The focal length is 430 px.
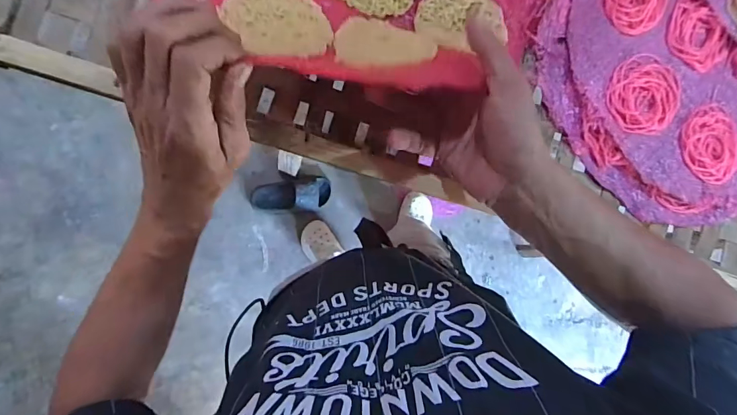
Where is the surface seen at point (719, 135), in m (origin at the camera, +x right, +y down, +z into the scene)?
(0.340, -0.070, 0.412)

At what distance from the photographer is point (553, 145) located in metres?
0.408

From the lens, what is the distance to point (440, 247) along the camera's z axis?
72.5 centimetres

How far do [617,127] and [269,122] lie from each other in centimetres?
31.8

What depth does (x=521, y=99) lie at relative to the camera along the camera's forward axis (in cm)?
30.3

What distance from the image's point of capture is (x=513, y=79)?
303 millimetres

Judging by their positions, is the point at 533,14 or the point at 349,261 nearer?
the point at 533,14

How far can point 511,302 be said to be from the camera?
1410 mm

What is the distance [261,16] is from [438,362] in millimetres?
277

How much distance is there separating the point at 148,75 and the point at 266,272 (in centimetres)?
114.5

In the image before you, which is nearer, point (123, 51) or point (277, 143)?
point (123, 51)

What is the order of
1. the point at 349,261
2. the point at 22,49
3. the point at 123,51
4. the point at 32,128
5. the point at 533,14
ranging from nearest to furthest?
1. the point at 123,51
2. the point at 22,49
3. the point at 533,14
4. the point at 349,261
5. the point at 32,128

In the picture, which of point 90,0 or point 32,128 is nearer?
point 90,0

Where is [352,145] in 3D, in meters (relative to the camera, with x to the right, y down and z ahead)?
(-0.014, -0.053, 0.382)

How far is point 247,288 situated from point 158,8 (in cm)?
118.9

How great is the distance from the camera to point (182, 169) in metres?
0.293

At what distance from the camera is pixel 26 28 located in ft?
1.120

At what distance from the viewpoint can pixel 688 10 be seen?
413 millimetres

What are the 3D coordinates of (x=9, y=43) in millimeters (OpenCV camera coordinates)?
(-264, -121, 332)

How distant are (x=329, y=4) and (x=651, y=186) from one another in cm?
33.9

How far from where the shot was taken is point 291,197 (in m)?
1.313

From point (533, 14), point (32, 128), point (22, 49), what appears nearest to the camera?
point (22, 49)

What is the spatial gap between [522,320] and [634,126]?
1.116 m
